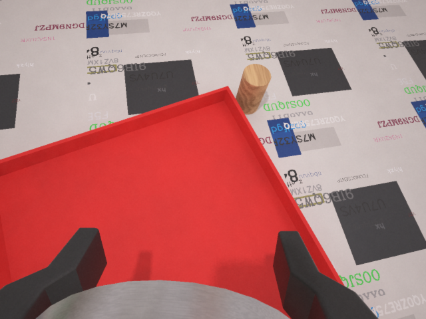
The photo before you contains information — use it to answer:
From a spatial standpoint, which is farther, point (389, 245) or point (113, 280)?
point (389, 245)

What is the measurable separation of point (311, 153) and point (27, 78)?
0.337 metres

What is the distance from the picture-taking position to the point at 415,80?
0.349m

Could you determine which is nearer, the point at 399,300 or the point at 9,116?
the point at 399,300

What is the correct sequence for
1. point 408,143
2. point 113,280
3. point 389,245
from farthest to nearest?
point 408,143 → point 389,245 → point 113,280

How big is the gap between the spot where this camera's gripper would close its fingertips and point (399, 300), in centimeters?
23.8

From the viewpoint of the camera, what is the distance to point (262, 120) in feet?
0.987

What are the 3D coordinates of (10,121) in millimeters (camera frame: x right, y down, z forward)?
(-215, -40, 270)

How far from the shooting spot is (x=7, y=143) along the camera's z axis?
0.261m

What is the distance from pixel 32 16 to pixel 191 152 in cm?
28.2

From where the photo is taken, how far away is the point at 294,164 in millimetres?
282

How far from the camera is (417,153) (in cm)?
30.3

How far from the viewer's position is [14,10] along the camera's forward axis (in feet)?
1.085

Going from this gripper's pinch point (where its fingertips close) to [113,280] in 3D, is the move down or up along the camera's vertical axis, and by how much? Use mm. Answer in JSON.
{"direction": "down", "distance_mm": 63}

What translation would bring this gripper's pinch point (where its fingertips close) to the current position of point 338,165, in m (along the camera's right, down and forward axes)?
(0.153, -0.035, 0.168)

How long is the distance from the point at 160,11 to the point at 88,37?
0.104m

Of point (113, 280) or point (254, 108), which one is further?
point (254, 108)

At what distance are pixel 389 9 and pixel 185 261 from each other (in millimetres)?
483

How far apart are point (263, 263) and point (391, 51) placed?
0.354 m

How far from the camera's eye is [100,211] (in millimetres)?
240

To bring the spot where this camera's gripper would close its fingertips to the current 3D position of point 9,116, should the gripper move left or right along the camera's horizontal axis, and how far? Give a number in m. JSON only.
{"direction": "left", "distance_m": 0.206}

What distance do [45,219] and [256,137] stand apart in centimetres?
21.4

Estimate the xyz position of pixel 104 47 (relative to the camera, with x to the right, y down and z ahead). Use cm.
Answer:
(-13.6, -14.0, 32.0)

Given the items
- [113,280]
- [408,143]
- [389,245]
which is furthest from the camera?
[408,143]

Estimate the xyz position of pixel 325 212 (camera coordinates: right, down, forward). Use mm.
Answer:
(116, 55, 264)

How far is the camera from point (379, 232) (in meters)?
0.261

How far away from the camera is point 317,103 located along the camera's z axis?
1.044ft
